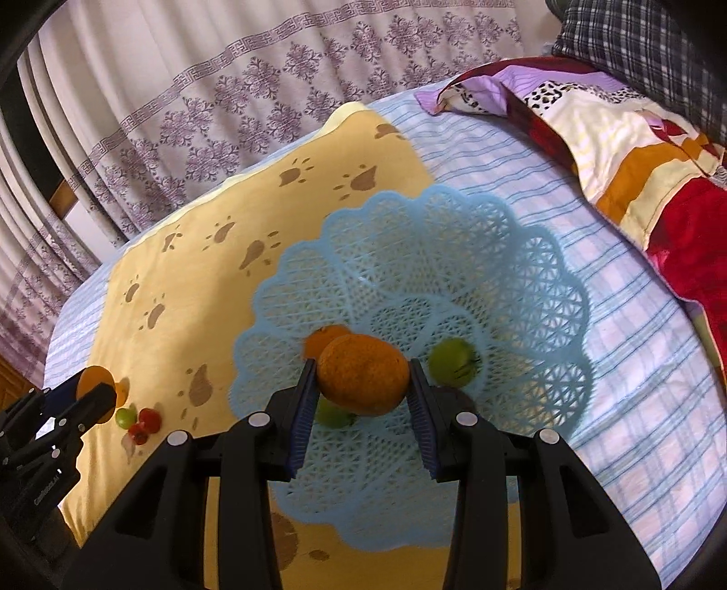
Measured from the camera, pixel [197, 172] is 741 mm away.
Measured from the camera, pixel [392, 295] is 212 mm away.
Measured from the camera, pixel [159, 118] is 548 mm away.
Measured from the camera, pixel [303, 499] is 119 mm away.
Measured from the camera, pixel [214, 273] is 327 mm away.
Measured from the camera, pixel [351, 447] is 161 mm away.
